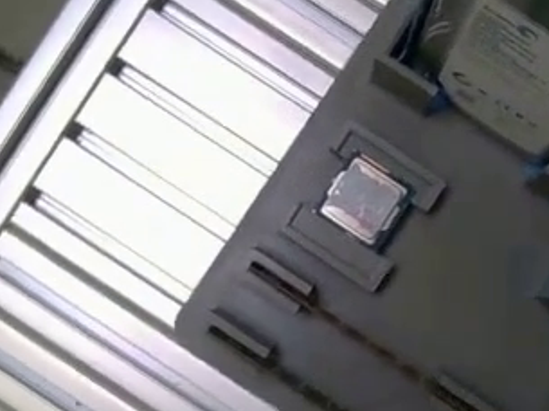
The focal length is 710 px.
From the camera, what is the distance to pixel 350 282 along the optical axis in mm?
346

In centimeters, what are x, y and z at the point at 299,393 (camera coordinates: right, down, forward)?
(1.2, 9.3, 34.4)

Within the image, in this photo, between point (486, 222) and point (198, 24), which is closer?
point (486, 222)

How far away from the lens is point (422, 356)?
34.1 cm

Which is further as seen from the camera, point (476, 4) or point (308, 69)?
point (308, 69)

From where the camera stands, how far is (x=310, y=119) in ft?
1.180

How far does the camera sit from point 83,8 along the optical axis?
37.6 centimetres

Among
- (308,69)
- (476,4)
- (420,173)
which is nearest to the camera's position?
(476,4)

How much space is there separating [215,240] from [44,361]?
0.350ft

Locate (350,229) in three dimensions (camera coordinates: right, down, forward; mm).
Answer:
(36, 12, 340)

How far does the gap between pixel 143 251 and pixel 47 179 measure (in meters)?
0.061

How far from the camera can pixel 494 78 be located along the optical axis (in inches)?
11.38

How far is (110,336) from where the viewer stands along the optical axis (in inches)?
14.30

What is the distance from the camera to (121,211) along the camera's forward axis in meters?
0.369

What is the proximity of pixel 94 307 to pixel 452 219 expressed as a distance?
0.608 feet

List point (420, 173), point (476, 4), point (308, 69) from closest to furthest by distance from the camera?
point (476, 4)
point (420, 173)
point (308, 69)

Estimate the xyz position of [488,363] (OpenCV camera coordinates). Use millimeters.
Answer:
(105, 77, 338)

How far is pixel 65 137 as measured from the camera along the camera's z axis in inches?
14.75

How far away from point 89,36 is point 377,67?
0.152 m

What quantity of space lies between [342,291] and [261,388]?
6.3cm

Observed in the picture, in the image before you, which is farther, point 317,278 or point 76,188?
point 76,188

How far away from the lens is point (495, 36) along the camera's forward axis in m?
0.259

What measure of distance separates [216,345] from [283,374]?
37 millimetres
